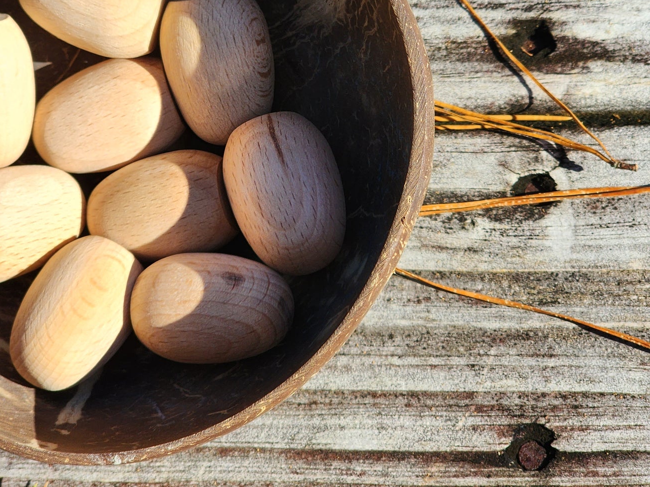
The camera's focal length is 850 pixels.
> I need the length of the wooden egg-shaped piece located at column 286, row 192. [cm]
I'd guess 3.7 centimetres.
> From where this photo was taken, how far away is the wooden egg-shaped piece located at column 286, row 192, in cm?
19.0 centimetres, roughly.
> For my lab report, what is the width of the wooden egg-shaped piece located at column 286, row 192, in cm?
Probably around 2.5 centimetres.
